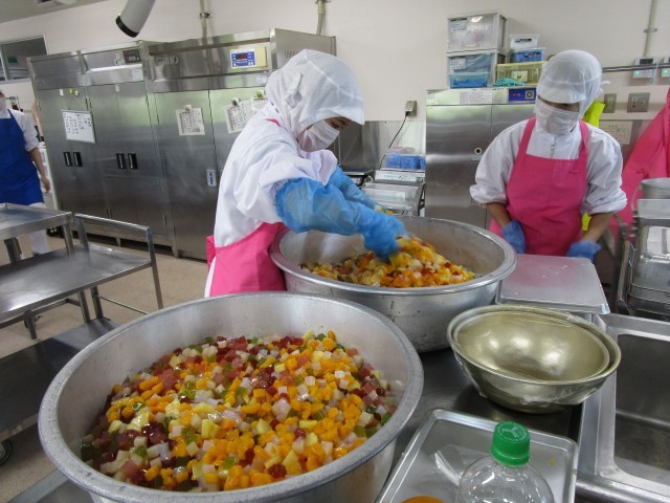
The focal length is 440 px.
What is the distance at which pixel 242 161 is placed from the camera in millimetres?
1357

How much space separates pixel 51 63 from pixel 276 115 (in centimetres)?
505

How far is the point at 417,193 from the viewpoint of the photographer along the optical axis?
12.2 ft

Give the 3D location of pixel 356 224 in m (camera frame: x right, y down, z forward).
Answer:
(0.06, -0.08, 1.30)

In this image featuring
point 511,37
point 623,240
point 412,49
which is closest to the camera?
point 623,240

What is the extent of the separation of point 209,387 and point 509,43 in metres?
3.54

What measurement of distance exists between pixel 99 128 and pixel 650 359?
5.52 m

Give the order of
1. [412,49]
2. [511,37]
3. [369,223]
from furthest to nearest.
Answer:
[412,49]
[511,37]
[369,223]

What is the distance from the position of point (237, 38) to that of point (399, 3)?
57.5 inches

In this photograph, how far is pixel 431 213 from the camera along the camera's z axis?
3801 millimetres

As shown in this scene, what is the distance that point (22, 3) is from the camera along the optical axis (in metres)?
5.69

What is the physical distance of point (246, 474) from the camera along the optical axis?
2.32ft

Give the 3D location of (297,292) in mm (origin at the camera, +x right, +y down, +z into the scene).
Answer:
(-91, 101, 1087)

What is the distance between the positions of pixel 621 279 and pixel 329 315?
1794 millimetres

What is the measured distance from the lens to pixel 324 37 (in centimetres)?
420

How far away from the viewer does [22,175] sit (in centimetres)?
418

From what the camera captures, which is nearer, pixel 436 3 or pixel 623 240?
pixel 623 240

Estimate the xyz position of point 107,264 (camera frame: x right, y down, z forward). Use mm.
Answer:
(-1410, 81, 2744)

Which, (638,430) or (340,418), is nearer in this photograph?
(340,418)

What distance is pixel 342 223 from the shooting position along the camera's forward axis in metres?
1.28

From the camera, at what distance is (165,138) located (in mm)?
4641

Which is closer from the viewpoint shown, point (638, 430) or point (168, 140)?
point (638, 430)

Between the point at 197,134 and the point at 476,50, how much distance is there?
270 cm
